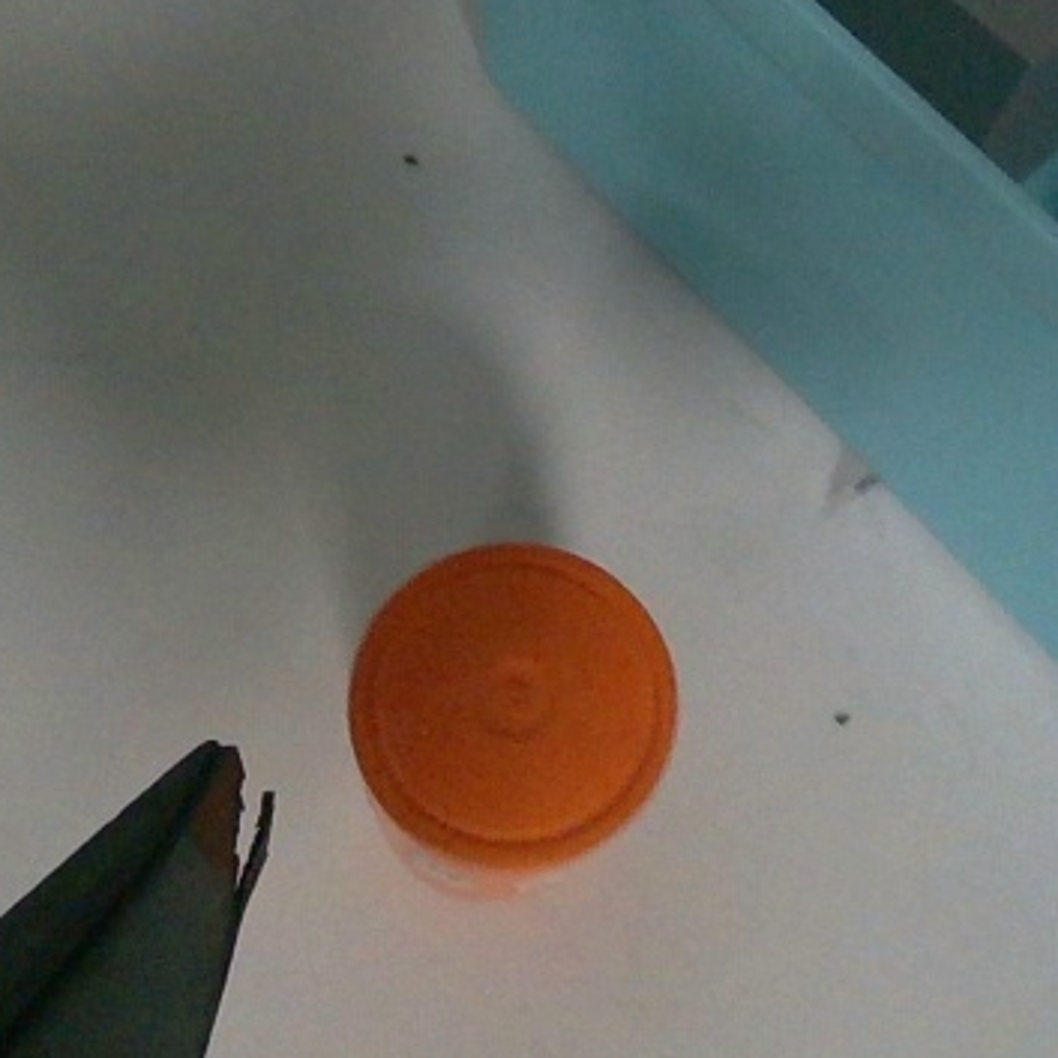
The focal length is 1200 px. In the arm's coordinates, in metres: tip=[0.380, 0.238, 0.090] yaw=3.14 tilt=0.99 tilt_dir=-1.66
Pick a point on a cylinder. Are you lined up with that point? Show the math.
Cylinder: at (514, 711)
Going straight down, the gripper lands at: (576, 869)
Error right in the image ≈ -0.009 m
Error up in the image ≈ 0.020 m
Image right, in the arm's axes = (cos(yaw), sin(yaw)) = (cos(3.14), sin(3.14)) = (-1.000, 0.002)
Image up, in the arm's axes = (-sin(yaw), cos(yaw)) = (-0.002, -1.000)
Move = error right * image right + error up * image up = -0.009 * (-1.000, 0.002) + 0.020 * (-0.002, -1.000) = (0.009, -0.020) m
New position = tip + move = (0.380, 0.238) + (0.009, -0.020) = (0.389, 0.218) m
Distance to move = sqrt(0.009^2 + (-0.020)^2) = 0.022 m
Lined up (within 0.02 m)? 0.022 >= 0.02, so no
